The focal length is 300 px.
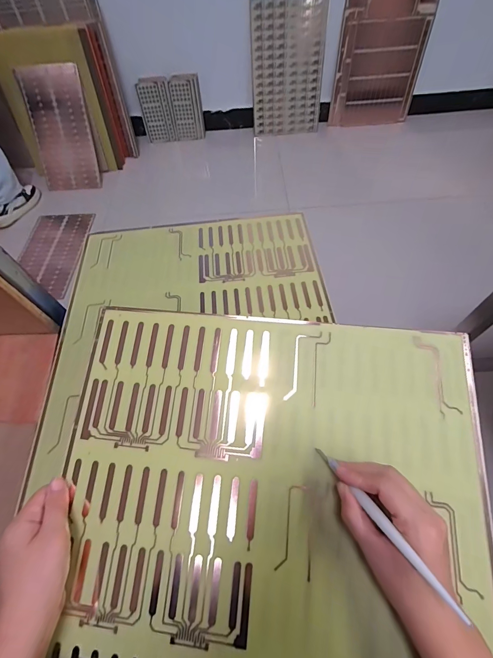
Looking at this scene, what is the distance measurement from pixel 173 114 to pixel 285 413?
176.6cm

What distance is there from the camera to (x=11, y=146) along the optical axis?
1546mm

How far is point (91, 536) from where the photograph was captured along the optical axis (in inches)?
12.25

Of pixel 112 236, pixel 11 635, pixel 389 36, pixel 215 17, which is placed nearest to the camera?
pixel 11 635

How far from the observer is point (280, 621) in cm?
27.9

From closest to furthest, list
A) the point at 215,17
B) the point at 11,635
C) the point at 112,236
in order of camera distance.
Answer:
the point at 11,635, the point at 112,236, the point at 215,17

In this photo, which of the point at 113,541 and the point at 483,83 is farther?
the point at 483,83

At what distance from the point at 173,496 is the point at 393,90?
1.96m

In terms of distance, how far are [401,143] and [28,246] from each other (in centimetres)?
199.4

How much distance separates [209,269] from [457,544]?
1.580ft

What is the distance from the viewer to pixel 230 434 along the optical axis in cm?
33.2

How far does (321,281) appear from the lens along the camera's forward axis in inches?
20.30

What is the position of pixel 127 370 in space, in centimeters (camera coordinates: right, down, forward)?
(-14.0, 4.9, 35.8)

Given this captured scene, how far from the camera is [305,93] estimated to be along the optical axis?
58.91 inches

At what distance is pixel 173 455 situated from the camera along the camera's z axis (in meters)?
0.33

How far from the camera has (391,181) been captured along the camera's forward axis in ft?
5.98

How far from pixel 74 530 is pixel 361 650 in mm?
294

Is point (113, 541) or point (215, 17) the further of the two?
point (215, 17)

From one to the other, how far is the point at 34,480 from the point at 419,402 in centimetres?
46.9

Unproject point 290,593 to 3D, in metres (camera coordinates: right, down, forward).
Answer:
(0.041, 0.248, 0.285)

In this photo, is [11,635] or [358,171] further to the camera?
[358,171]

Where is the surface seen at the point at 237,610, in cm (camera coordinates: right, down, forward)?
(-0.9, 26.2, 28.3)

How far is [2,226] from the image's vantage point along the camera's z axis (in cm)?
134.0
